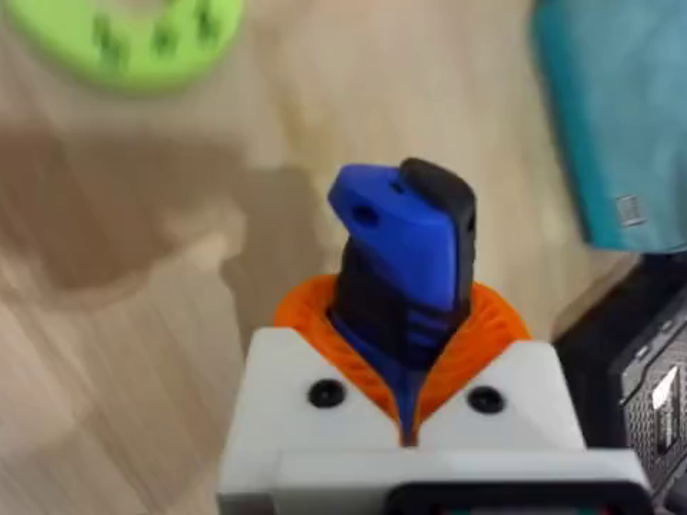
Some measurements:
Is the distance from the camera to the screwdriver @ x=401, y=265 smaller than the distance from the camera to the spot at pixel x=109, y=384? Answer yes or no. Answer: Yes
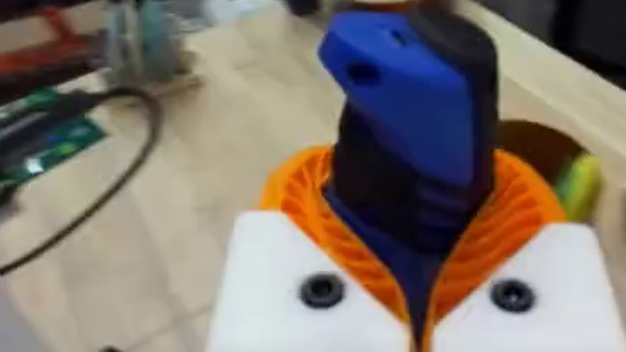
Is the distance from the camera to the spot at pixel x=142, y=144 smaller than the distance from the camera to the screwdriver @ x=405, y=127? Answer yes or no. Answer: No
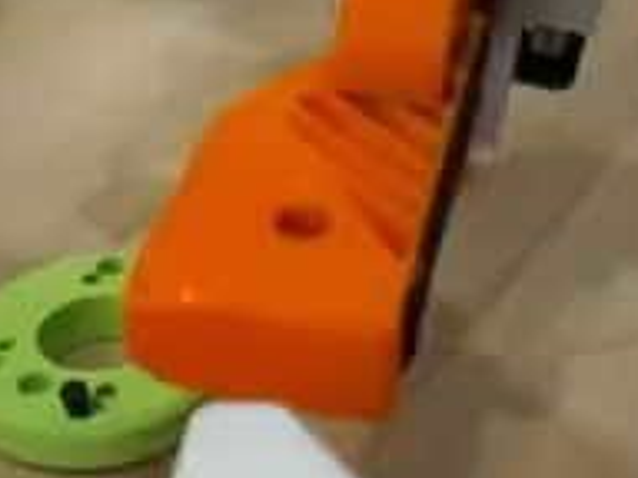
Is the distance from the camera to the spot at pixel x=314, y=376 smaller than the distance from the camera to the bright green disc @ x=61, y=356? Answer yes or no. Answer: Yes
